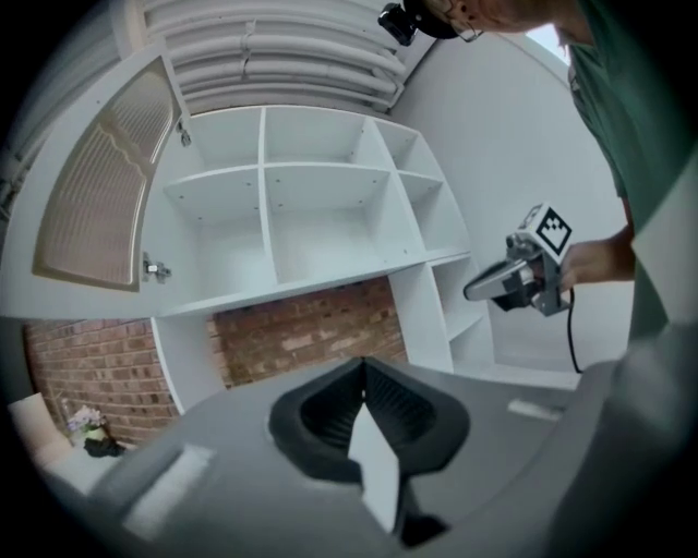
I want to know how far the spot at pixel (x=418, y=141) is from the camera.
656 millimetres
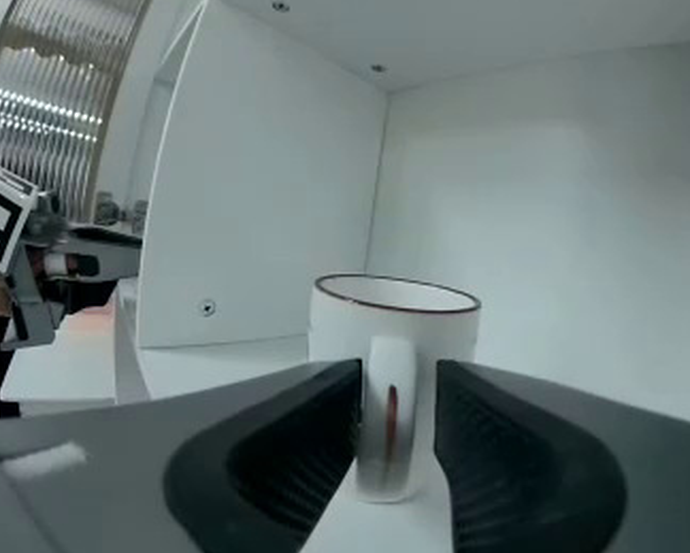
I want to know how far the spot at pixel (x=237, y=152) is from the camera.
270 millimetres
